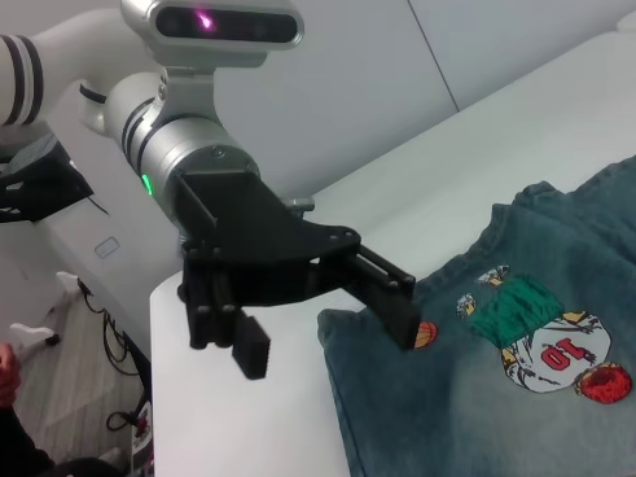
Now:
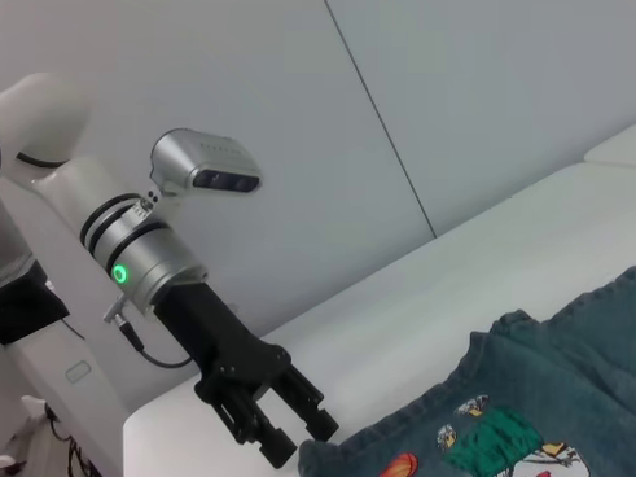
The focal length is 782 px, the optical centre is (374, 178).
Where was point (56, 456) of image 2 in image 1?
[91, 328]
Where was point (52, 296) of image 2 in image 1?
[77, 174]
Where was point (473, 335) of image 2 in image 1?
[495, 207]
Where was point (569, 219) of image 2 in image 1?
[597, 90]
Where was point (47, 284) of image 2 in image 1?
[71, 163]
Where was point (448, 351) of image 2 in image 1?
[469, 225]
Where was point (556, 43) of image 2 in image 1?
out of view
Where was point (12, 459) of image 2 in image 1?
[51, 331]
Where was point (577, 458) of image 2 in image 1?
[598, 325]
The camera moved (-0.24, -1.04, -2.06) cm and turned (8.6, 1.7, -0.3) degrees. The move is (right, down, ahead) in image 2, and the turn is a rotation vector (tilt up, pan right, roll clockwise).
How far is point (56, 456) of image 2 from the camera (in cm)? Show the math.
Same point in image 1: (91, 328)
Lens distortion: small
Corrected for the turn = (91, 328) rotated by (-8.6, -1.7, 0.3) degrees = (51, 455)
Disparity in x = 51 - 56 = -5 px, too small to triangulate
Estimated depth ≈ 246.3 cm
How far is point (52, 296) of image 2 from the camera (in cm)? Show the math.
Same point in image 1: (77, 174)
Lens distortion: small
Corrected for the turn = (77, 174) rotated by (-8.6, -1.7, 0.3) degrees = (47, 291)
Disparity in x = 47 - 52 = -5 px, too small to triangulate
Estimated depth ≈ 144.9 cm
